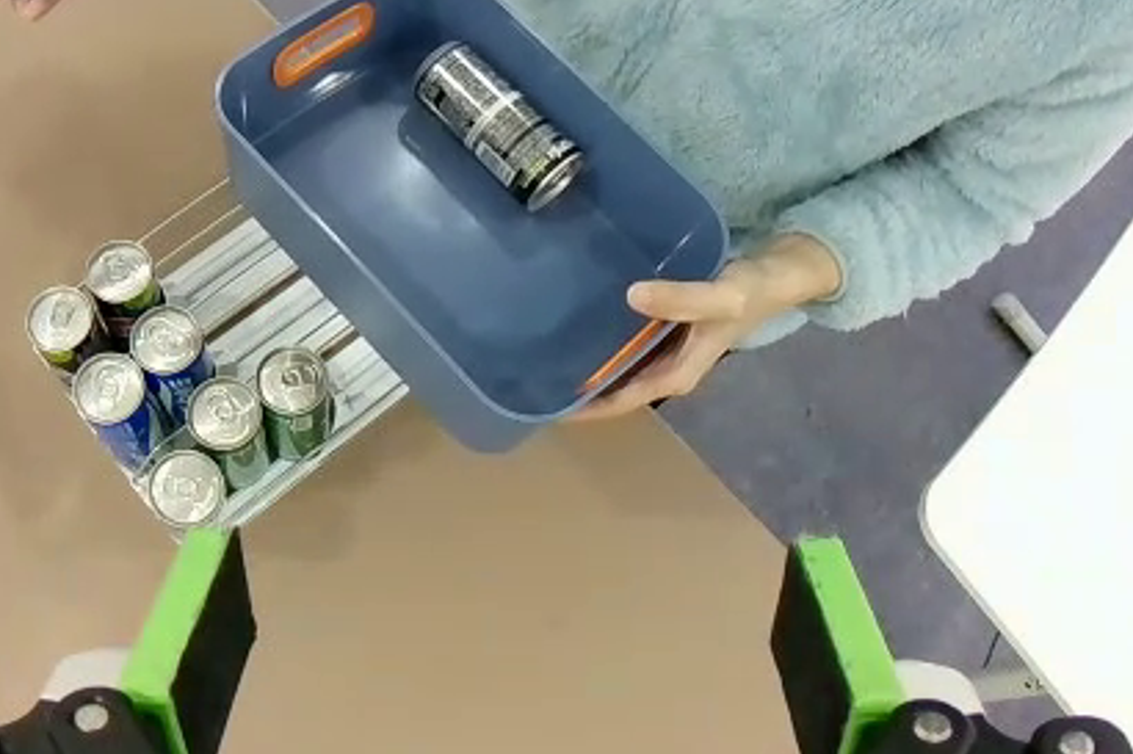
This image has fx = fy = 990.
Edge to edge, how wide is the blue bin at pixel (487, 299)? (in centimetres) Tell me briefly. roughly 20.4 cm
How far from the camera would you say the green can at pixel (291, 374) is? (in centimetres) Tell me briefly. That's 67.3 cm.
